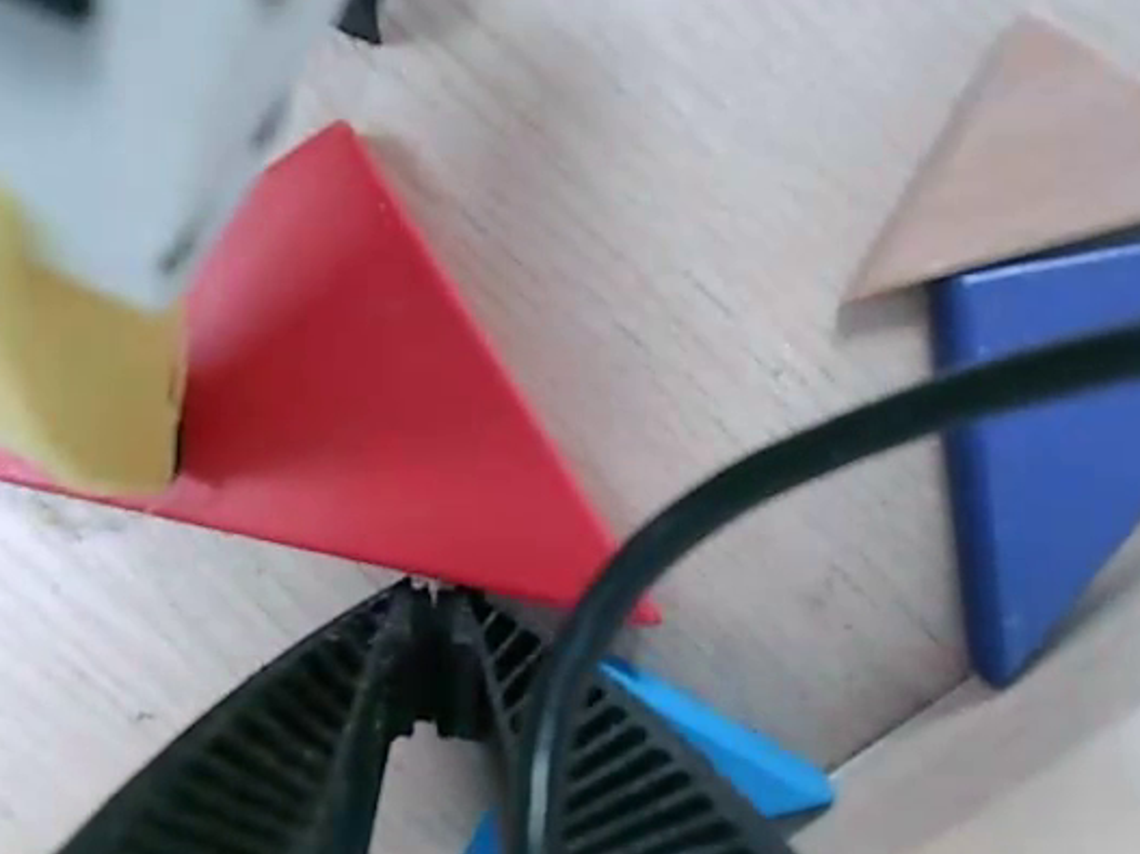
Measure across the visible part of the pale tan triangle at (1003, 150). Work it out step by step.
True span ~ 2.2 cm
Endpoints: (980, 69), (1032, 250)
Span in the image = sqrt((1032 - 980)**2 + (250 - 69)**2) = 188 px
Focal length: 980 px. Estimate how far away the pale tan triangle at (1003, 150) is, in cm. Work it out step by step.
Distance from the camera = focal length * true span / span in the image = 980 * 2.2 / 188 = 11.5 cm
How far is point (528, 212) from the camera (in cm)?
12.0
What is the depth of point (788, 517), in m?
0.12
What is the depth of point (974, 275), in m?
0.11
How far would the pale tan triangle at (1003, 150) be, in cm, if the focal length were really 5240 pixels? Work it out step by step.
Distance from the camera = focal length * true span / span in the image = 5240 * 2.2 / 188 = 61.3 cm
